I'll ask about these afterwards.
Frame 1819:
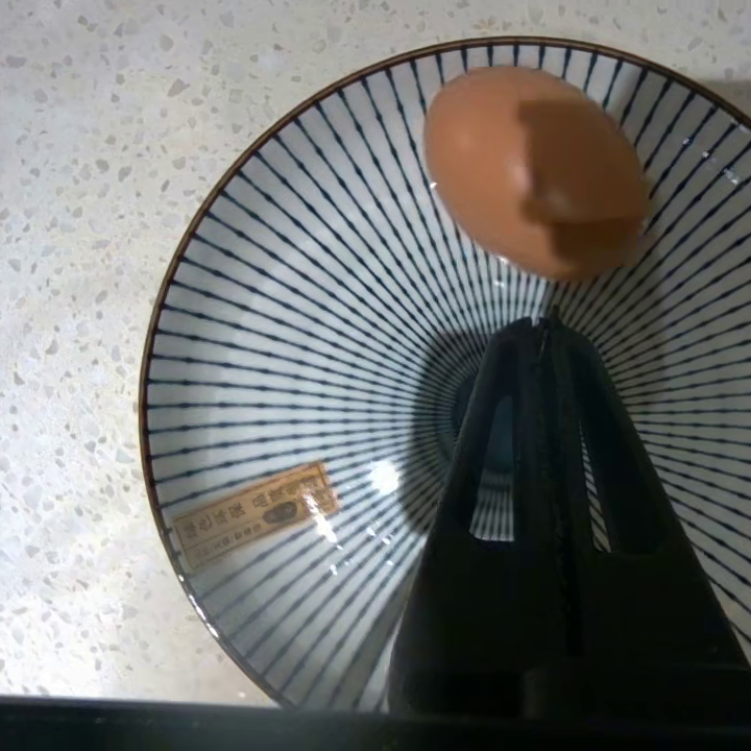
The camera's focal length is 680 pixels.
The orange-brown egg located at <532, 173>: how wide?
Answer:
0.041 m
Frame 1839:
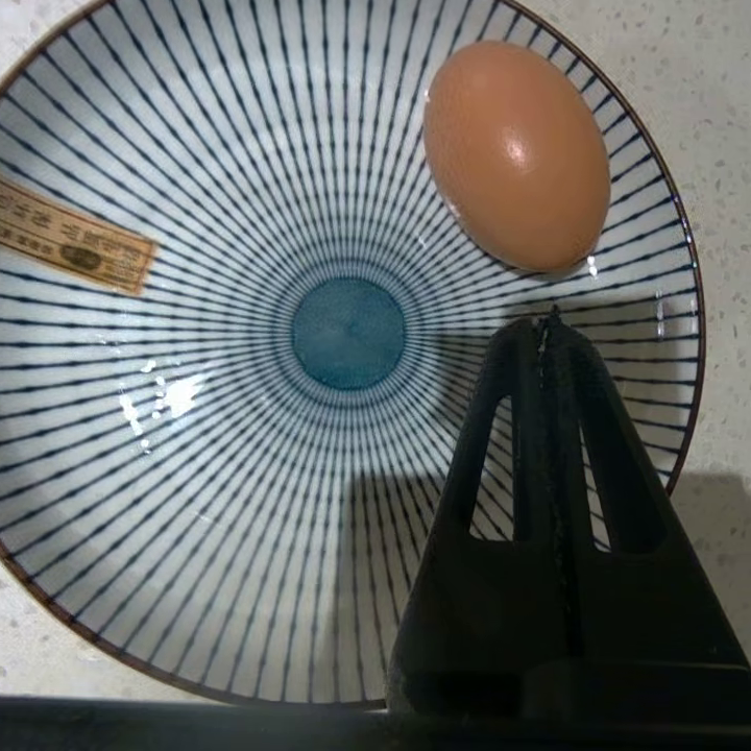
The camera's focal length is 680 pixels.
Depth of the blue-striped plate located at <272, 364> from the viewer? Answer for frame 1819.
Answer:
0.181 m
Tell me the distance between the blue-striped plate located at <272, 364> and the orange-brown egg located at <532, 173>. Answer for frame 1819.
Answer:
0.085 m
